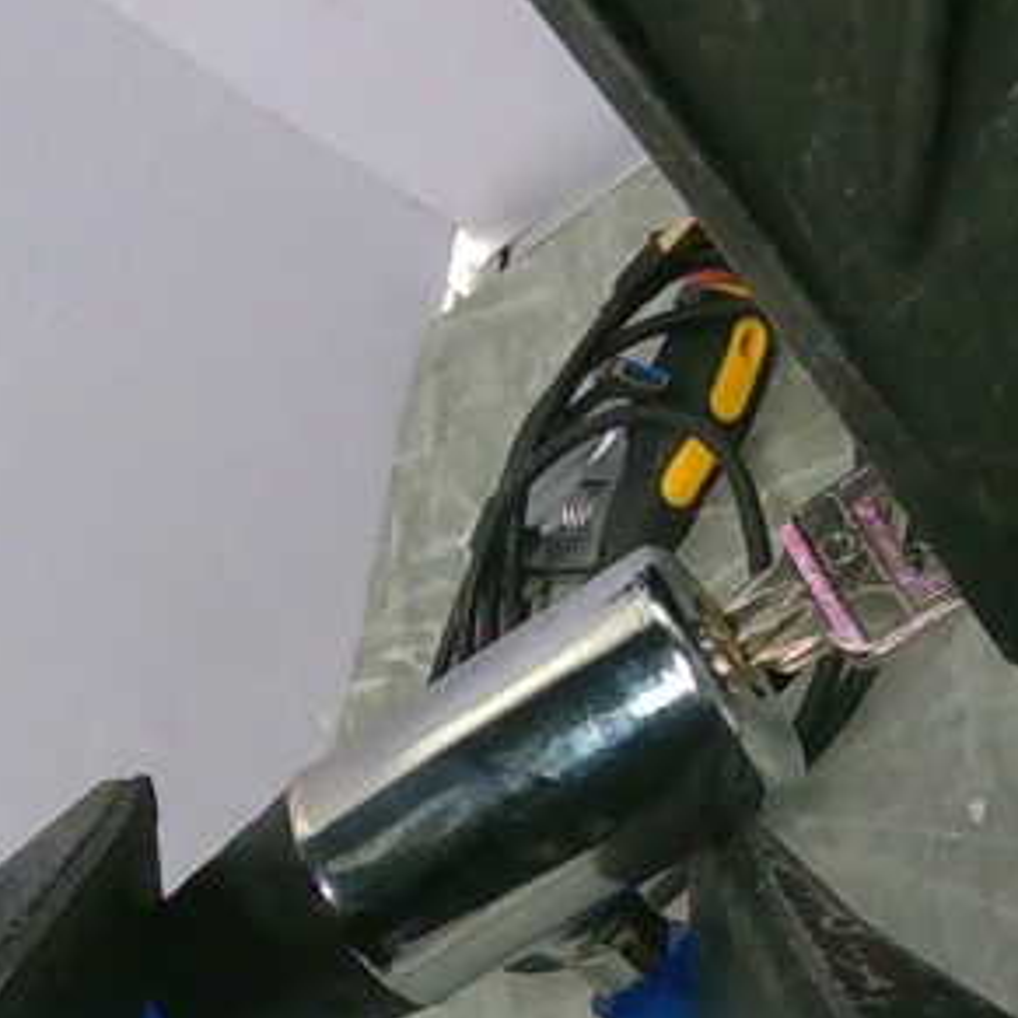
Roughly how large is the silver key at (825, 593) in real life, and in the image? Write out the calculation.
True size ≈ 1.7 cm
Opposite edges: (742, 649), (908, 538)
Size in the image = sqrt((908 - 742)^2 + (649 - 538)^2) = 200 px
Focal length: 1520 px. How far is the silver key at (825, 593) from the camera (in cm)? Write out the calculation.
Distance = focal length * true size / size in the image = 1520 * 1.7 / 200 = 12.9 cm
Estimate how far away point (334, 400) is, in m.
0.596
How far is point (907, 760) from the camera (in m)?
0.330
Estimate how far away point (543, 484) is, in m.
0.471
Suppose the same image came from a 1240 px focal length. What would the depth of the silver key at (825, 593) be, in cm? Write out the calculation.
Distance = focal length * true size / size in the image = 1240 * 1.7 / 200 = 10.5 cm
